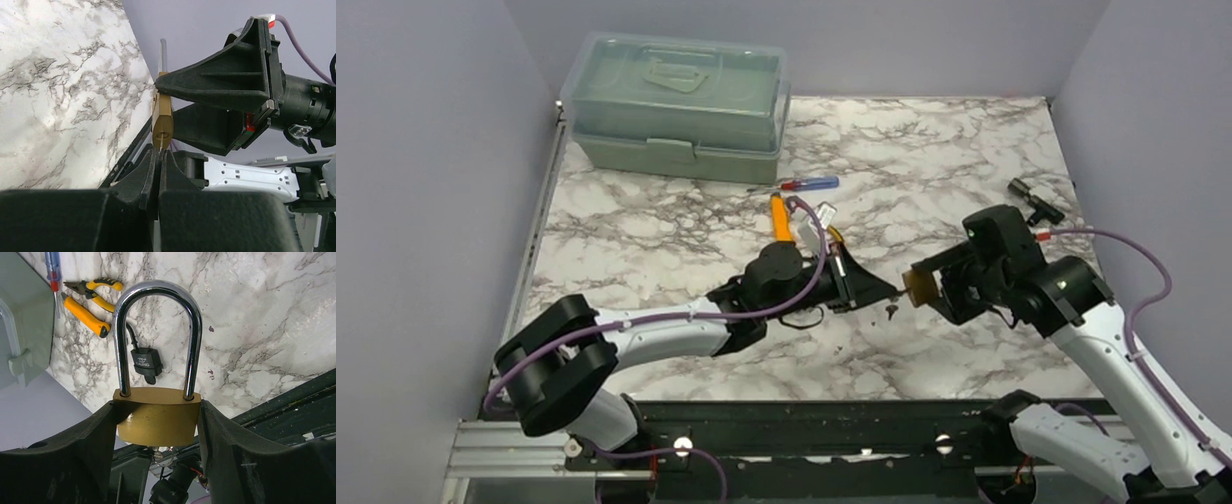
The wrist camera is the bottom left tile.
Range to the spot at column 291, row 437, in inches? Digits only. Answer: 13.3
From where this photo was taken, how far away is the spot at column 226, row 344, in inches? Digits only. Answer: 11.7
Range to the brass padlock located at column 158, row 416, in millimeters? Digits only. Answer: 132
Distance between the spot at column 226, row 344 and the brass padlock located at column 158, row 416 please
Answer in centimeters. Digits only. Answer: 20.3
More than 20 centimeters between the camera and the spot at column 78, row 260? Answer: Yes
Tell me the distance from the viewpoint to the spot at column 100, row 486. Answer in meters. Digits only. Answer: 0.106
